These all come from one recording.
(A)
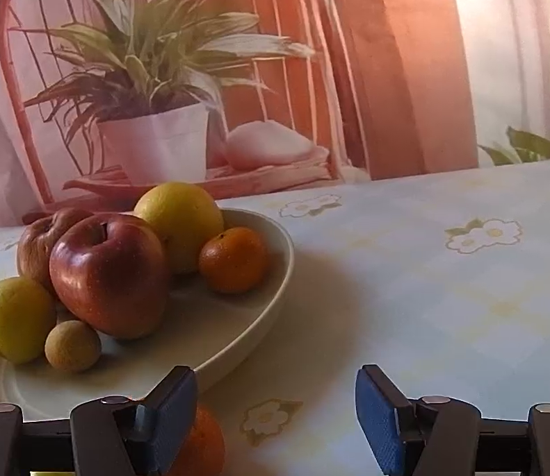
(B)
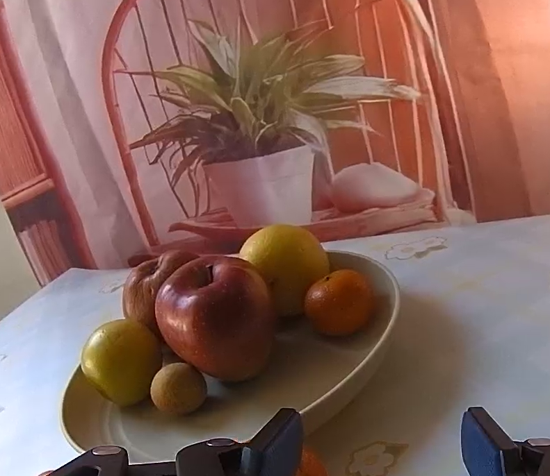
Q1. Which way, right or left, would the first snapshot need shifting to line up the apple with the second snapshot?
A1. right

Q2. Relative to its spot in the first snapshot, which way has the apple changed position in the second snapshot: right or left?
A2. right

